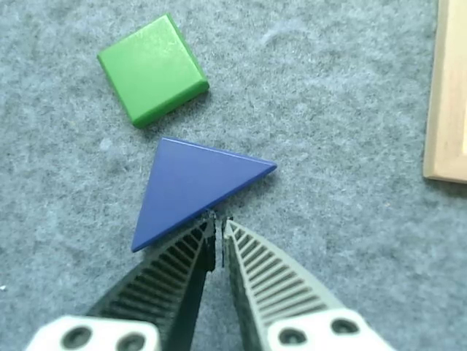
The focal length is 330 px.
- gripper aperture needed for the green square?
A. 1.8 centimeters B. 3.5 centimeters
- B. 3.5 centimeters
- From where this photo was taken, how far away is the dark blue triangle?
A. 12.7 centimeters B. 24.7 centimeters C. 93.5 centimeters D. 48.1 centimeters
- A. 12.7 centimeters
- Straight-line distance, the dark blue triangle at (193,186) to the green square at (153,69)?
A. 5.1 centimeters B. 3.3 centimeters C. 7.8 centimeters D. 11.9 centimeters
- A. 5.1 centimeters
